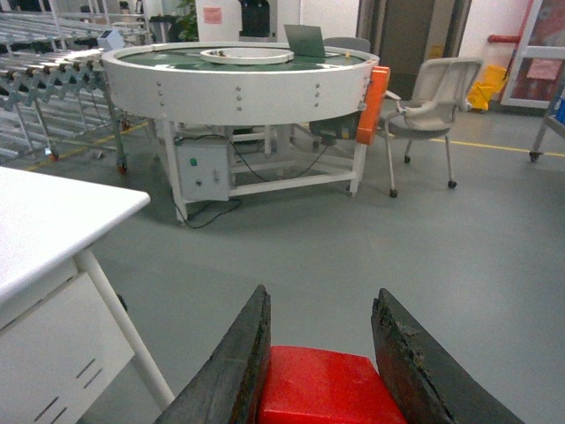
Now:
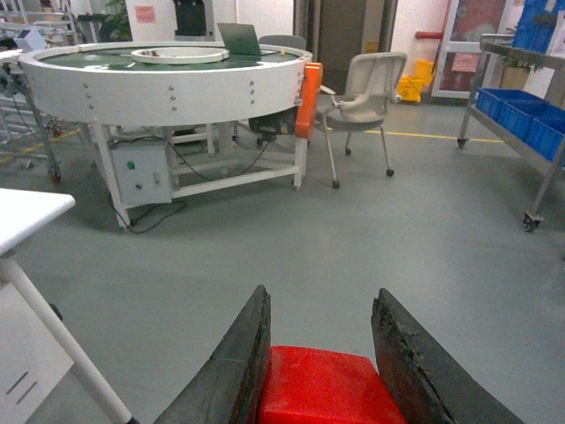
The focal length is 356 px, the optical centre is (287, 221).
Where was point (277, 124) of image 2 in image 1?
[338, 129]
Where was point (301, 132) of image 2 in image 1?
[362, 138]
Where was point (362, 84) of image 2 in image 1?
[431, 90]
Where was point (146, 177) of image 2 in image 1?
[206, 174]
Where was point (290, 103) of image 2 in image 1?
[353, 108]
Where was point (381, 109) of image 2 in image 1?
[449, 117]
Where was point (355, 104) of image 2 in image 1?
[421, 111]
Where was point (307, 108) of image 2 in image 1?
[371, 113]
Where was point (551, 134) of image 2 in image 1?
out of view
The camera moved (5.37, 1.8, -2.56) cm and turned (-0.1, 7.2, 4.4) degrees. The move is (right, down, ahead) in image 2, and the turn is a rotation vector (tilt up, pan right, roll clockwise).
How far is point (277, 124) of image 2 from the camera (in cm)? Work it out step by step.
Same point in image 1: (338, 129)
Lens distortion: small
With the camera's turn undone = (338, 129) rotated by (0.1, -7.2, -4.4) degrees = (286, 127)
Shift in x = 286 - 277 = 9 px, too small to triangulate
Depth: about 209.5 cm
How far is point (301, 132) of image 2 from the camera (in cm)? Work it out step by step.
Same point in image 1: (362, 138)
Lens distortion: small
With the camera's turn undone = (362, 138) rotated by (0.1, -7.2, -4.4) degrees = (310, 135)
Shift in x = 310 - 301 = 9 px, too small to triangulate
Depth: about 206.1 cm
